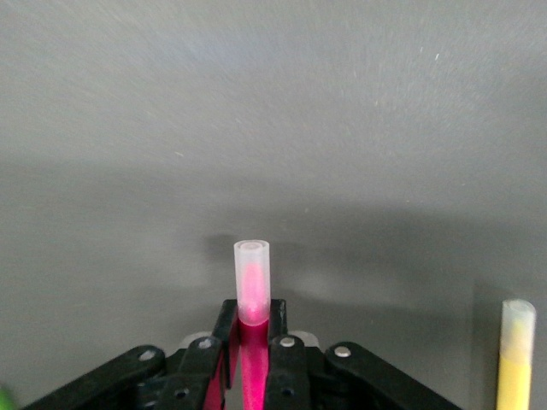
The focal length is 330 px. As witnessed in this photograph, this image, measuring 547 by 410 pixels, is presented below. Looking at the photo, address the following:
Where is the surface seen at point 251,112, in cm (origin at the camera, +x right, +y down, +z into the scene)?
(-1.2, -4.7, 16.1)

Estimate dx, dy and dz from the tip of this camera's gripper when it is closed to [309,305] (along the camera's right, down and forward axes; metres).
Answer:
(0.029, -0.008, 0.022)

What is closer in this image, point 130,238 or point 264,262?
point 264,262

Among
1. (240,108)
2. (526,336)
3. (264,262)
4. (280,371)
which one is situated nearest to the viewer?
(280,371)

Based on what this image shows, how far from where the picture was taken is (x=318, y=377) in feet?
0.354

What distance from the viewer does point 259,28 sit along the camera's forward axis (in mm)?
152

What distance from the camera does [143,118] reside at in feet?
0.521

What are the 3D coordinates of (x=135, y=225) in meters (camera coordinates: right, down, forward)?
(-0.073, 0.009, 0.171)

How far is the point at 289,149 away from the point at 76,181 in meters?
0.107

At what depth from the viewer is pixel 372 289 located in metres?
0.186

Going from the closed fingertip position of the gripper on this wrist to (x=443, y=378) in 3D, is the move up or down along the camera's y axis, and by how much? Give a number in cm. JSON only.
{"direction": "down", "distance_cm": 4.2}

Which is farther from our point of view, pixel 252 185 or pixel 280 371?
pixel 252 185

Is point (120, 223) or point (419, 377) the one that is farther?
point (419, 377)

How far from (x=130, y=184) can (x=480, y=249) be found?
191 mm

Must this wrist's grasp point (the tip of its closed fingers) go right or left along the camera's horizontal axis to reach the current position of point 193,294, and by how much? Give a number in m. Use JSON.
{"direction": "left", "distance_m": 0.035}

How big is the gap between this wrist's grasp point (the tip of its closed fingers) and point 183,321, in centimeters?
4.6

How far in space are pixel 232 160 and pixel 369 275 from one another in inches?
3.84

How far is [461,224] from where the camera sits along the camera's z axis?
7.06 inches

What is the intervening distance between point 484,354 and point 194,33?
0.240 m

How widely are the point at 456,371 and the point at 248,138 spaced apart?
187 millimetres

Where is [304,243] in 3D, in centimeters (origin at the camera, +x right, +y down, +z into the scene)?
(1.5, 1.8, 17.8)

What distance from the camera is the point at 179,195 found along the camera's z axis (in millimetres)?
168

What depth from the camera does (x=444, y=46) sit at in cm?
15.8

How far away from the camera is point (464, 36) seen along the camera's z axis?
0.157 metres

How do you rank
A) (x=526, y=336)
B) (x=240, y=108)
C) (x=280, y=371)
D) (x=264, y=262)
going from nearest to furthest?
(x=280, y=371)
(x=264, y=262)
(x=240, y=108)
(x=526, y=336)

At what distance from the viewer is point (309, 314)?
18.7 centimetres

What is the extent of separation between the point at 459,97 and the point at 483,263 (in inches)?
3.64
